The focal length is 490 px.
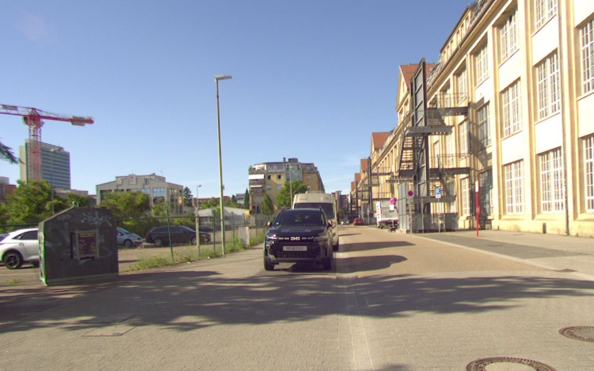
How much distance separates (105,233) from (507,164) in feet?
97.8

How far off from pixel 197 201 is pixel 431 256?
845 centimetres

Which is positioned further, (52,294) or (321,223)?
(321,223)

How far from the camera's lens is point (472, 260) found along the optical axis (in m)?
13.5

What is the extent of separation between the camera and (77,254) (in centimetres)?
1190

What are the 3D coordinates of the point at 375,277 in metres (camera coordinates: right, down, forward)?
(1.80, 2.04, 10.96)

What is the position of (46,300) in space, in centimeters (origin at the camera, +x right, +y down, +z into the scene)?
(-469, 210, 934)

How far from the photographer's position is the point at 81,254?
11.9m

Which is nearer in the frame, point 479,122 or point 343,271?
point 343,271

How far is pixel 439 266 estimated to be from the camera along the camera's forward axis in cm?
1233

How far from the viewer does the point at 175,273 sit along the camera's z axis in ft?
42.8

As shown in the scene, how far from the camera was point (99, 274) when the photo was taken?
12.1 m

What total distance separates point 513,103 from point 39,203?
57119 millimetres

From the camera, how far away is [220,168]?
19.1 m

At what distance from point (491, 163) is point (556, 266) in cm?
2740

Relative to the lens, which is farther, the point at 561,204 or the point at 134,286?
the point at 561,204

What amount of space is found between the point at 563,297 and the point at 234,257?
1250cm

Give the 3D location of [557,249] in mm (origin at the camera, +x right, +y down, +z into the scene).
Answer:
(8820, 2107, 15981)

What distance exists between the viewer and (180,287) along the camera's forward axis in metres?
10.4

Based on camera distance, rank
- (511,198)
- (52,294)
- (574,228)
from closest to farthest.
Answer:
(52,294) < (574,228) < (511,198)

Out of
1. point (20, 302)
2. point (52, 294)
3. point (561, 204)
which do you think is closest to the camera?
point (20, 302)

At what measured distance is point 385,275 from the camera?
36.7 ft

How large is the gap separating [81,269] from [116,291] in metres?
2.46
